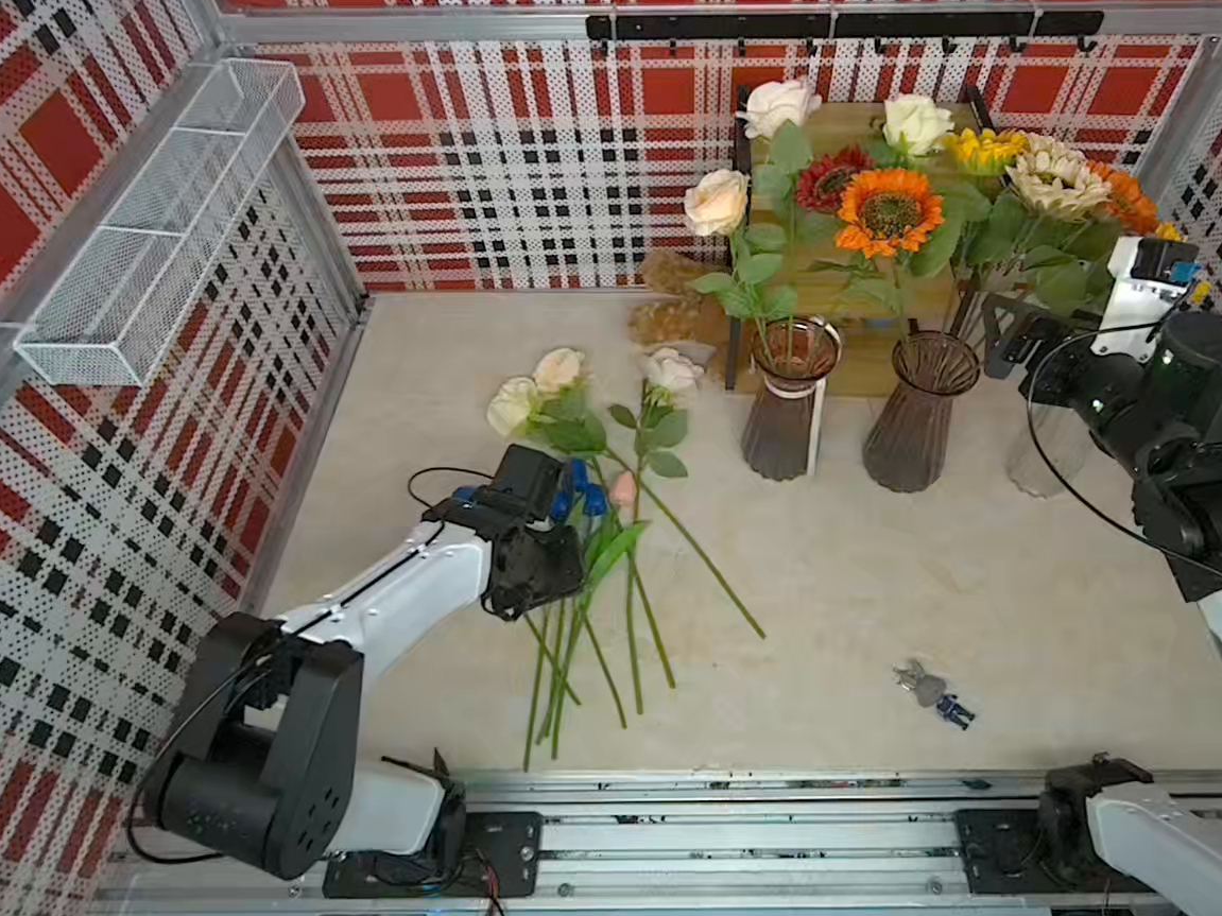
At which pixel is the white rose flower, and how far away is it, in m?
(916, 124), 0.801 m
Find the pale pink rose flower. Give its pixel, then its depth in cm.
(780, 109), 79.6 cm
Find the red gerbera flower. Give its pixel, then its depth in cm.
(820, 180), 79.2 cm
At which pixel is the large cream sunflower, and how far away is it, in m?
(1051, 172), 0.754 m
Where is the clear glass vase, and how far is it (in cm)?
(1054, 439), 91.4 cm
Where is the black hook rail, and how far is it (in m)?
(656, 27), 0.902 m
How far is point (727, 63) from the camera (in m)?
0.98
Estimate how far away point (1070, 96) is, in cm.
102.1
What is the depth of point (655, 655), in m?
0.88
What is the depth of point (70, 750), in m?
0.71
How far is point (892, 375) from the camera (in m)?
0.88
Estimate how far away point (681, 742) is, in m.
0.82
